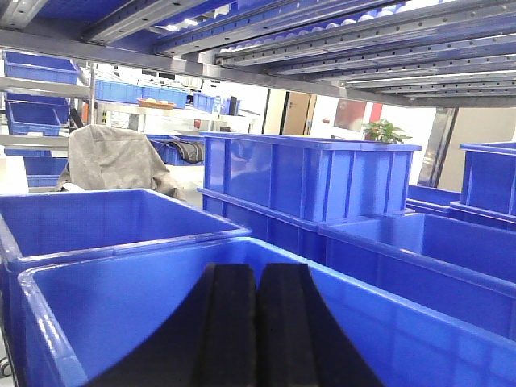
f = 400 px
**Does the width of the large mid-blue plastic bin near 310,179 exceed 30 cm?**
No

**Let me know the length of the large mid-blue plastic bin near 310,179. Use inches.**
19.4 in

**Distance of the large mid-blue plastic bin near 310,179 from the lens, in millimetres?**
753 mm

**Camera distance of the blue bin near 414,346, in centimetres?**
37.6 cm

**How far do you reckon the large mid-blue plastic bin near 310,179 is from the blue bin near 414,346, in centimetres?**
40.9 cm

